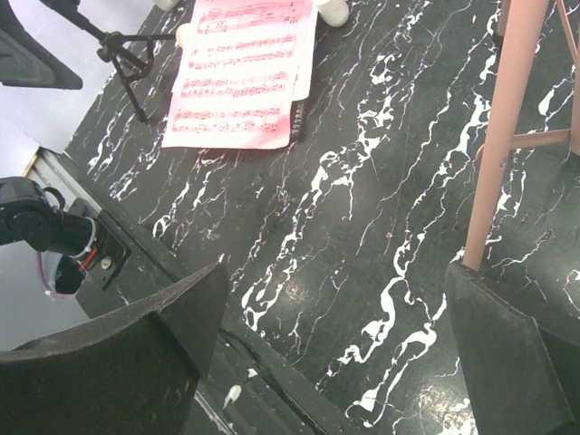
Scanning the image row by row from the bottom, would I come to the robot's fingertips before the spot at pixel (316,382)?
No.
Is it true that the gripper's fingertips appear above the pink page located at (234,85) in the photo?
No.
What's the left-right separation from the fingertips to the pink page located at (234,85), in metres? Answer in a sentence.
Centering the tool tip on the pink page located at (234,85) calls for a sideways translation of 0.134 m to the left.
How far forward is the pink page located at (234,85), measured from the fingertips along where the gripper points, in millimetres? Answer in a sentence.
Only counting the approach direction, the pink page located at (234,85) is forward of the fingertip plane by 394 mm.
